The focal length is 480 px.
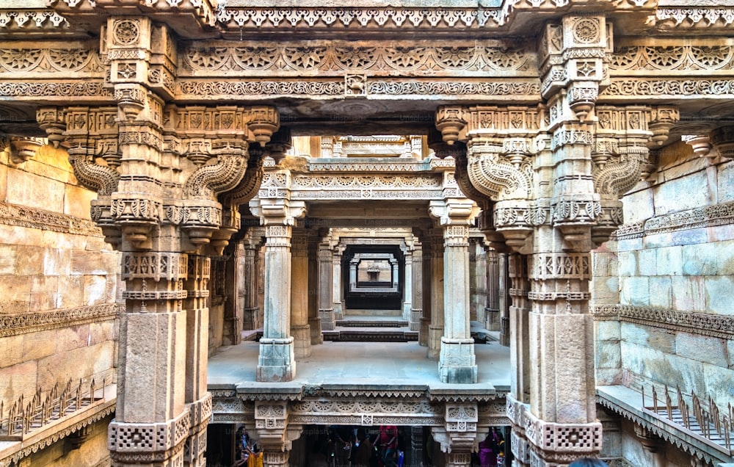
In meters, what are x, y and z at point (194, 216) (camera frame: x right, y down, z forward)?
(-1.46, -0.15, 4.05)

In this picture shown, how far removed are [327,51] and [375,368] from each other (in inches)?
294

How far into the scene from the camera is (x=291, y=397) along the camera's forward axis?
844cm

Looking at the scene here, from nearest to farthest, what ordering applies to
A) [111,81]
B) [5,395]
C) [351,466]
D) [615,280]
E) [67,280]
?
[111,81] < [5,395] < [67,280] < [615,280] < [351,466]

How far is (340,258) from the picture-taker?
67.8ft

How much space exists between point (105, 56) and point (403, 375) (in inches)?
299

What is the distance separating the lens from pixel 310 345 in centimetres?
1241

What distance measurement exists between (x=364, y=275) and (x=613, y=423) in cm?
2559

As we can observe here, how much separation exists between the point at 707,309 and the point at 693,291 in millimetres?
322

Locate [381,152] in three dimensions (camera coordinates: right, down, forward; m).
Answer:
(0.44, -2.49, 14.76)

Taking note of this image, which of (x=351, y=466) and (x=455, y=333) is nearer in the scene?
(x=455, y=333)

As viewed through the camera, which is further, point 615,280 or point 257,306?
point 257,306

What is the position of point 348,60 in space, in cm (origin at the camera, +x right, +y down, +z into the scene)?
(-16, -150, 418)

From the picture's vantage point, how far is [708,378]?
5.94 metres

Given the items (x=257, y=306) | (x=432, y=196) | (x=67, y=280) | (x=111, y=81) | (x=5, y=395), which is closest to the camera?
(x=111, y=81)

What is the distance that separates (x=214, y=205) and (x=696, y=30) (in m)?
4.28

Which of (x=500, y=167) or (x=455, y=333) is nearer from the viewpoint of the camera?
(x=500, y=167)

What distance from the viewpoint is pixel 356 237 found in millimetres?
18453

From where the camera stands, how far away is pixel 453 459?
8.70 m

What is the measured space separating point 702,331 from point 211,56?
6542 millimetres

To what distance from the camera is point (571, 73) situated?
12.2 feet

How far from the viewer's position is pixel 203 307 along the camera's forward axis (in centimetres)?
475

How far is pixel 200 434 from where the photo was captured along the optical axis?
4.46 m
